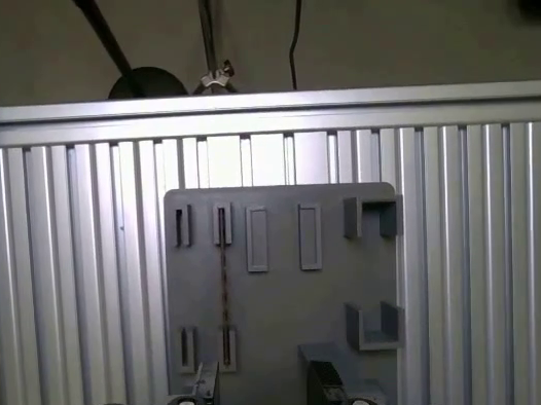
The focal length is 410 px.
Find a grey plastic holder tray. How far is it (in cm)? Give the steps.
Pixel: (310, 249)
Edges: (169, 307), (395, 300)
Apparent span = √((395 − 169)² + (307 − 300)²) = 226 px
Real span ≈ 20.4 cm
Depth = focal length × real span / apparent span = 410 × 20.4 / 226 = 37.0 cm
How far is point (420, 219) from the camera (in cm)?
37.2
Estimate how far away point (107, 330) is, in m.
0.374
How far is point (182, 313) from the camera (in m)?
0.365
